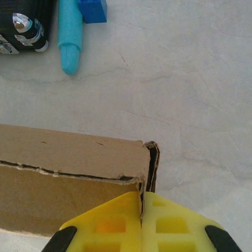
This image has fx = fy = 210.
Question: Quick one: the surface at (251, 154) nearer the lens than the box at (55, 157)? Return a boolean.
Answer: false

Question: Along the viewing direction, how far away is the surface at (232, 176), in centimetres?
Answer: approximately 23.8cm

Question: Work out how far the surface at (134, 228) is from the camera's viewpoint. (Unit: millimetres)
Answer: approximately 63mm

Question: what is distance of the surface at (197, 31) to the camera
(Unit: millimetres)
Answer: approximately 287mm

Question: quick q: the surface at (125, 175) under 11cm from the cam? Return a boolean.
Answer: true

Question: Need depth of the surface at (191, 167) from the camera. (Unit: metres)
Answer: approximately 0.246m

